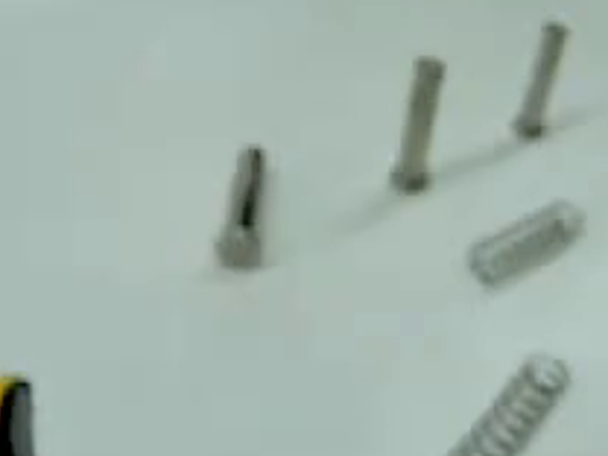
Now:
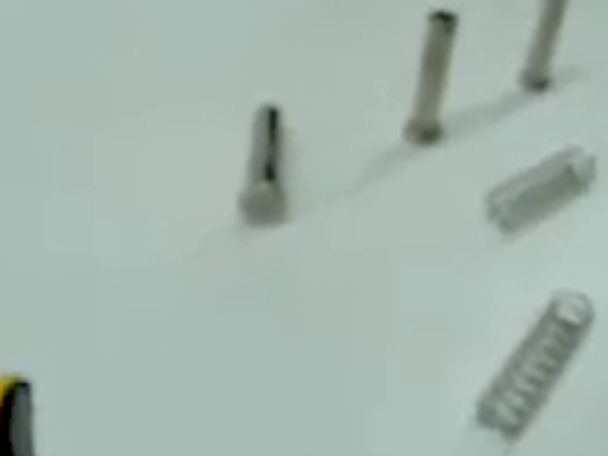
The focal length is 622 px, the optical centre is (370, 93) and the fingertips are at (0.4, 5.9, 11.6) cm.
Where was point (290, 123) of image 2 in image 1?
[274, 166]
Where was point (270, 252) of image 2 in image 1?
[247, 299]
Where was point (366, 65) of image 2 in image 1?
[358, 105]
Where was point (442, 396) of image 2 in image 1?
[409, 454]
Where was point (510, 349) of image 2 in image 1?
[481, 409]
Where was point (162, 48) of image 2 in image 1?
[155, 81]
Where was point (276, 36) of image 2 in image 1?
[270, 72]
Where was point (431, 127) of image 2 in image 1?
[417, 175]
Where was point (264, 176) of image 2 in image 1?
[242, 222]
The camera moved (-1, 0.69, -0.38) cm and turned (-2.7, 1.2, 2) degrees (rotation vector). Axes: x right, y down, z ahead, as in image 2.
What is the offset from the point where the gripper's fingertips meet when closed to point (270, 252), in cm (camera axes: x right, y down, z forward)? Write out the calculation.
Match in image 1: (247, 299)
Lens distortion: too large to triangulate
Depth ≈ 20.7 cm
Right of the camera ≈ -3.5 cm
Down from the camera ≈ 5.5 cm
Offset = (right, down, depth) - fingertips = (-3.5, 5.5, 20.7) - (0.4, 5.9, 11.6) = (-3.9, -0.4, 9.1) cm
Between the fingers? no
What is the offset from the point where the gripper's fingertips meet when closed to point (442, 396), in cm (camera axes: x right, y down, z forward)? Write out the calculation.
Match in image 1: (409, 454)
Lens distortion: significant, but it mostly cancels in the depth
Corrected for the turn = (409, 454) rotated by (2.7, -1.2, -2) degrees = (407, 414)
Parallax in x = 407 - 442 = -35 px
Pixels from centre = 407 - 370 = 37 px
Depth = (focal length · move right - pixels from centre · move ahead) / parallax = (622 · (-1) - 37 · (-0.38)) / (-35) = (-622 - (-14.06)) / (-35) = -607.94 / (-35) = 17.4 cm
Right of the camera ≈ 2.2 cm
Down from the camera ≈ 9.3 cm
Offset = (right, down, depth) - fingertips = (2.2, 9.3, 17.4) - (0.4, 5.9, 11.6) = (1.8, 3.4, 5.8) cm
Between the fingers? no
